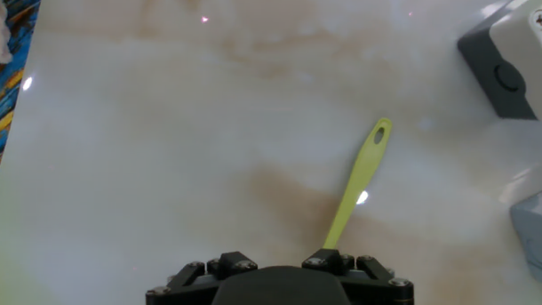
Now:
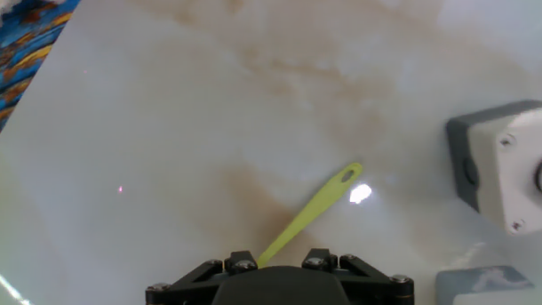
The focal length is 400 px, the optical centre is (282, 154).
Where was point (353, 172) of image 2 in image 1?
[383, 129]
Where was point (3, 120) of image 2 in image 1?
out of view
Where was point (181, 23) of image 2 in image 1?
[145, 38]
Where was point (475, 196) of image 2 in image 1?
[525, 101]
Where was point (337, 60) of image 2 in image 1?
[321, 18]
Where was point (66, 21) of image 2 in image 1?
[20, 80]
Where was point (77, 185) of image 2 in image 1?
[91, 256]
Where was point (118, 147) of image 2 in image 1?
[122, 197]
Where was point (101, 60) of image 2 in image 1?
[72, 109]
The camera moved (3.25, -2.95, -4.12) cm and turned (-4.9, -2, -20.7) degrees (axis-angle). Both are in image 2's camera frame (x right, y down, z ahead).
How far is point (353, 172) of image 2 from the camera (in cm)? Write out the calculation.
In image 1: (383, 129)
Lens distortion: small
With the camera's turn undone = (383, 129) rotated by (4.9, 2, 20.7) degrees = (407, 135)
Disparity in x = 407 - 353 = 54 px
Pixels from centre = 407 - 282 = 125 px
Depth = (focal length * move right - pixels from centre * move ahead) / disparity = (400 * 3.25 - 125 * (-4.12)) / 54 = (1300 - (-515)) / 54 = 1815 / 54 = 33.6 cm
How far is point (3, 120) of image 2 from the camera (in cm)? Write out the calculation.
In image 1: out of view, so can't triangulate
Depth by eye ~ 33.6 cm
